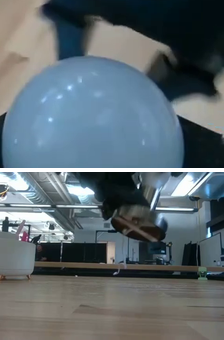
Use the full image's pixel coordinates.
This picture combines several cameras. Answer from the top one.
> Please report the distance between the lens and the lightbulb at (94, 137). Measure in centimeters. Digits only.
7.1
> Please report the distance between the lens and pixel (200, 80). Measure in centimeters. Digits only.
14.5
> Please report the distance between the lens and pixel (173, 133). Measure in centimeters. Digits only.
8.0
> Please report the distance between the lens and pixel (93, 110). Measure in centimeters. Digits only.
7.2
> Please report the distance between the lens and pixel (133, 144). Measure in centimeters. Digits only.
7.4
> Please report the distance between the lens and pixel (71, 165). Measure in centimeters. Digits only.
7.0
